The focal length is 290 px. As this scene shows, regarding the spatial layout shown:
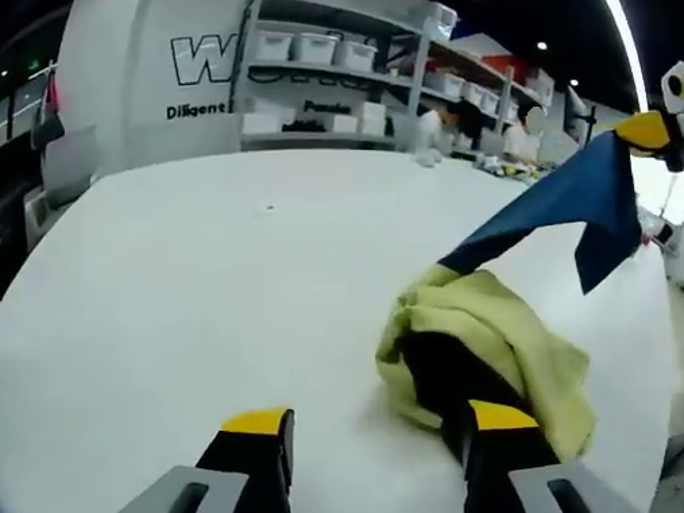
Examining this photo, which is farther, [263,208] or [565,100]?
[565,100]

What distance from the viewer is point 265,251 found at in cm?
32.4

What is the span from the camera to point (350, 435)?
14.4 centimetres

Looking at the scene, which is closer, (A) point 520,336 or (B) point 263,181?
(A) point 520,336

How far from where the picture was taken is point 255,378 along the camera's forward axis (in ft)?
0.57

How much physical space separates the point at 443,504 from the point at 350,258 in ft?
0.86

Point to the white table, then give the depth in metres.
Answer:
[170,280], 0.259 metres

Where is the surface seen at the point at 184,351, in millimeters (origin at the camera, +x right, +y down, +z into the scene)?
(-123, 68, 185)

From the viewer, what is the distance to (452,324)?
0.441 ft

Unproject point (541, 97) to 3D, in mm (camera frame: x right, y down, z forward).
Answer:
(3181, -2772, 3361)

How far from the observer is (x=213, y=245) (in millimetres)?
328

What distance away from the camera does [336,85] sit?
2539mm

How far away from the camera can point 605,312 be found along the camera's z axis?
0.27 m

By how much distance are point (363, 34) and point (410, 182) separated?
2.65 metres

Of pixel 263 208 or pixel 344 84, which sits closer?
pixel 263 208

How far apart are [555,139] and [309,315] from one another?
562.4 cm

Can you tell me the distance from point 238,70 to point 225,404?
2627mm

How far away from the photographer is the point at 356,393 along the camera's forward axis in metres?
0.17
